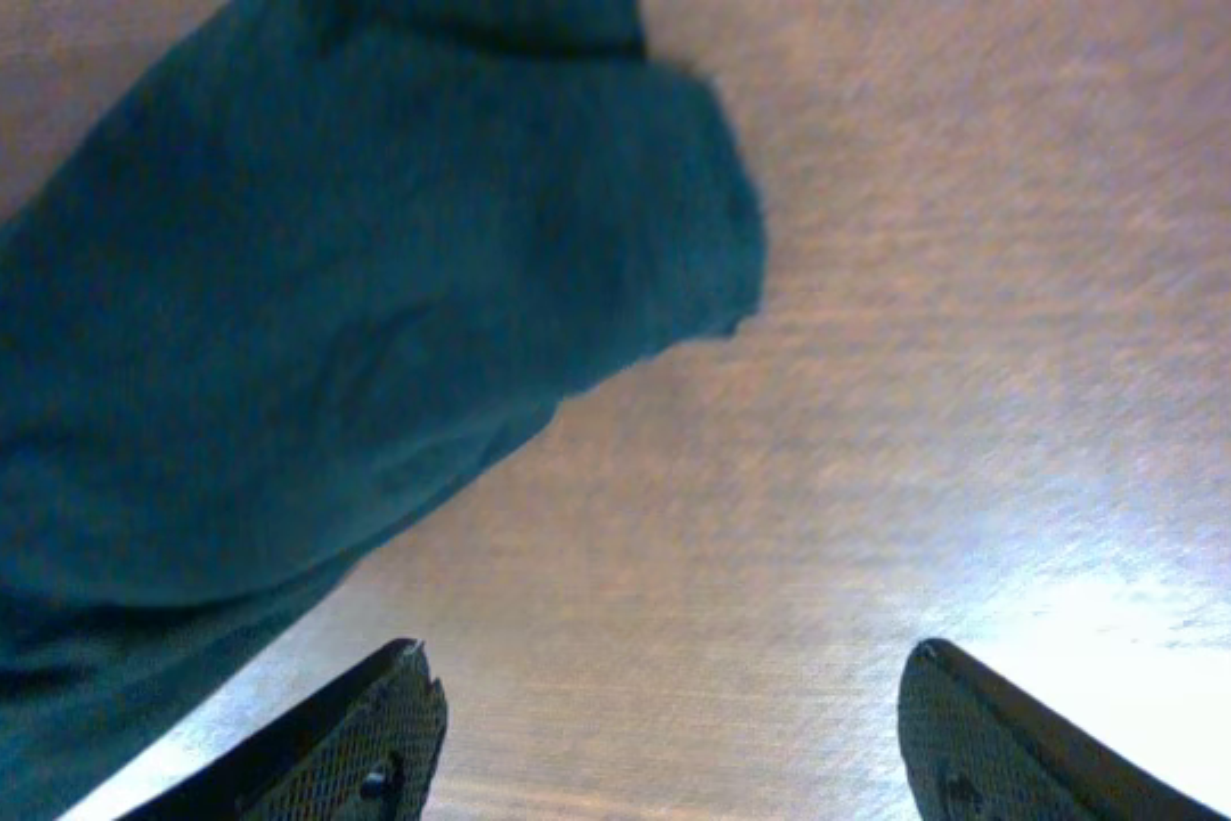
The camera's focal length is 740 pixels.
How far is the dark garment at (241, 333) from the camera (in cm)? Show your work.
Actual size ≈ 15.0 cm
Endpoints: (96, 131), (387, 537)
Size in pixels = sqrt((387 - 96)^2 + (537 - 131)^2) = 500 px
Distance = focal length * actual size / size in pixels = 740 * 15.0 / 500 = 22.2 cm
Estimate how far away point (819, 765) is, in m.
0.223
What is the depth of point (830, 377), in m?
0.205
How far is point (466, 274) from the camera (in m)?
0.205
